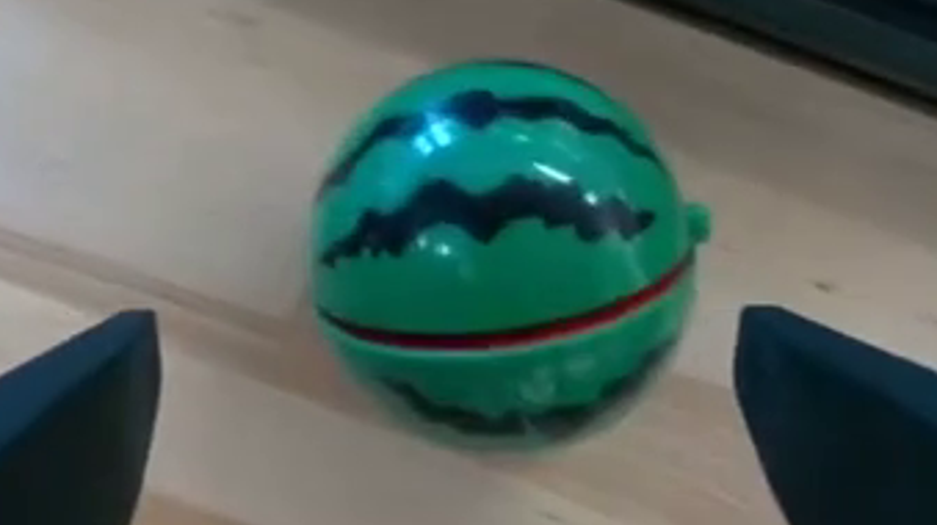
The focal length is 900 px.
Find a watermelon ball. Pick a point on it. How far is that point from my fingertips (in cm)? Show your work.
Where the fingertips would meet: at (457, 349), depth ≈ 10.9 cm
Watermelon ball: at (509, 250), depth ≈ 11.8 cm
Ahead = object depth − fingertip depth = 11.8 − 10.9 = 0.9 cm
Right of the fingertips ≈ 0.8 cm
Down from the fingertips ≈ -1.1 cm
Total distance = √(ahead² + right² + down²) = √(0.9² + 0.8² + (-1.1)²) = 1.6 cm
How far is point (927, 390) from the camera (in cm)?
8.0
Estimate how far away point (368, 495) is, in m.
0.180
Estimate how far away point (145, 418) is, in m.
0.102
